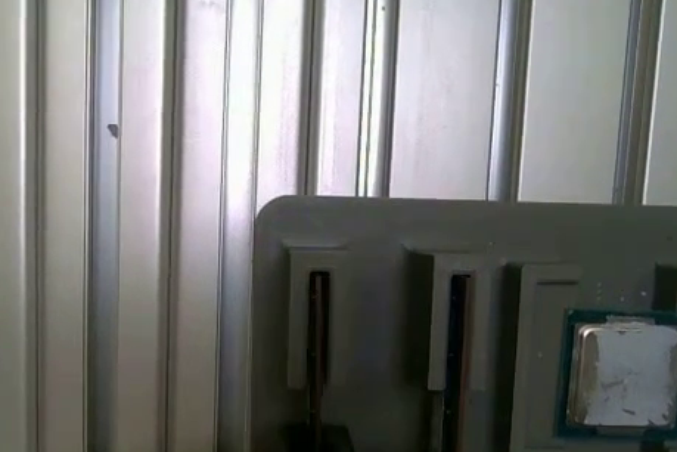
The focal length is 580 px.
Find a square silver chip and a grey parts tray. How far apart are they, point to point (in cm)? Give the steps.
Square silver chip: at (627, 365), depth ≈ 15.8 cm
Grey parts tray: at (534, 262), depth ≈ 16.4 cm
Offset across the image ≈ 3.7 cm
Depth offset = 16.4 - 15.8 = 0.6 cm
Straight-line distance = sqrt(offset across the image^2 + depth offset^2) = sqrt(3.7^2 + 0.6^2) = 3.7 cm
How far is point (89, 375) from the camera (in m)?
0.18
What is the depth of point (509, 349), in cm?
16.4
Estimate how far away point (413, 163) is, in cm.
17.2
